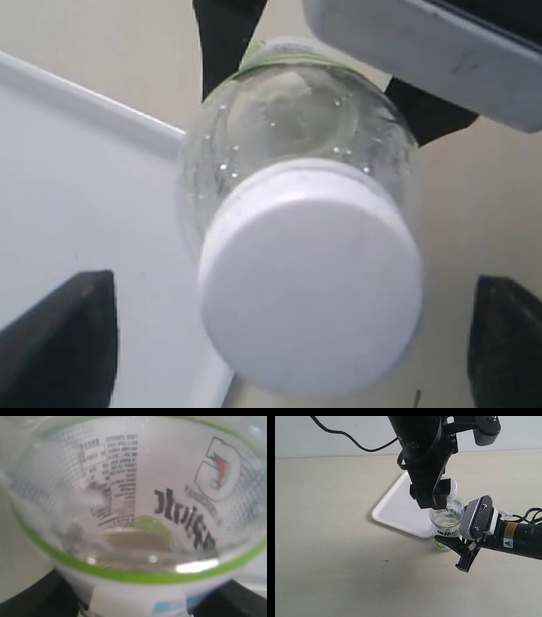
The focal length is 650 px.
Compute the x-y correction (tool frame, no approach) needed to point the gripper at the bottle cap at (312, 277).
0.1 in to the right, then 0.5 in up
